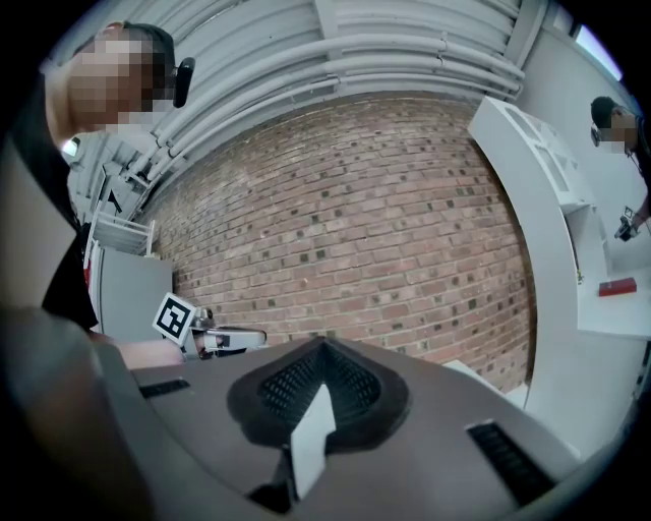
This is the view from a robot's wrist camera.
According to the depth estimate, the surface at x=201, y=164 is 41 in from the camera.
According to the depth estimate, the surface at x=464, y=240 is 22 in from the camera.
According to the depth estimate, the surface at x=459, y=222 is 22 in from the camera.
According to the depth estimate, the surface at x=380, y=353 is 3 in from the camera.
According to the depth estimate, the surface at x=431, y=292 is 22 in from the camera.
